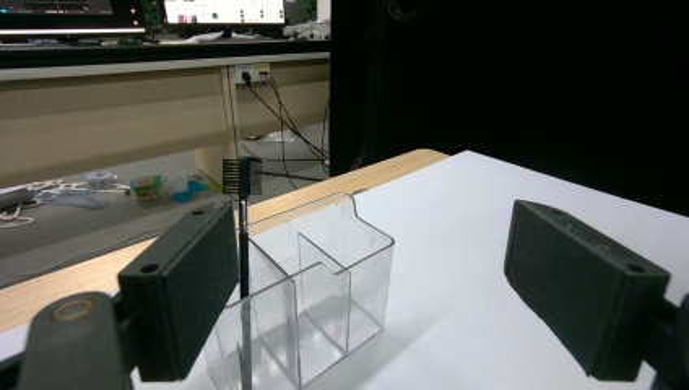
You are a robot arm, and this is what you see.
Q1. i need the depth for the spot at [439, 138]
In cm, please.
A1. It's roughly 134.8 cm from the lens.

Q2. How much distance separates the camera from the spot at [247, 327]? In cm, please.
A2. 18.0 cm.

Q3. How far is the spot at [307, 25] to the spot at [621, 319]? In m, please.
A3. 2.076 m

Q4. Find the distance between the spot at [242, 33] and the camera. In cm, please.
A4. Its depth is about 176.3 cm.

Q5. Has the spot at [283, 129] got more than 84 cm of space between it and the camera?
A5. Yep

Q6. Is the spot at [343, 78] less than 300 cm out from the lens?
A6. Yep

